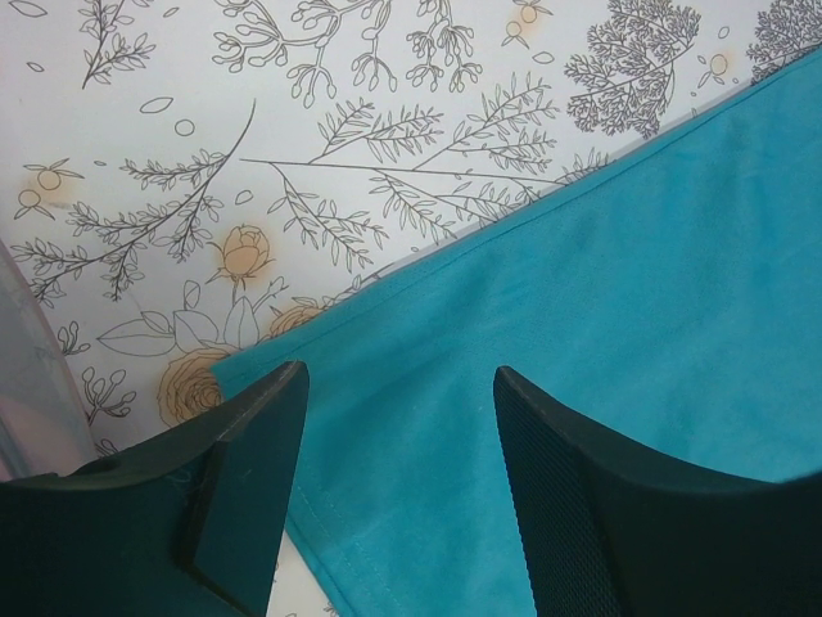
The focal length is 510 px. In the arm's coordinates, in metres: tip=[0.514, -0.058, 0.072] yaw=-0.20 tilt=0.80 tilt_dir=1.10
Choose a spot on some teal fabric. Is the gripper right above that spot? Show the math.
Teal fabric: at (651, 292)
Going straight down, the gripper lands at: (362, 343)
Gap right in the picture ≈ 0.134 m
Gap up in the picture ≈ 0.018 m
Picture right, in the arm's axes = (cos(yaw), sin(yaw)) = (cos(-0.20), sin(-0.20)) = (0.980, -0.199)
Picture up, in the arm's axes = (-sin(yaw), cos(yaw)) = (0.199, 0.980)
Move = gap right · picture right + gap up · picture up = 0.134 · (0.980, -0.199) + 0.018 · (0.199, 0.980) = (0.135, -0.009) m
New position = tip + move = (0.514, -0.058) + (0.135, -0.009) = (0.649, -0.067) m
Distance to move = √(0.135² + (-0.009)²) = 0.135 m
Lined up (within 0.02 m)? 0.135 ≥ 0.02, so no
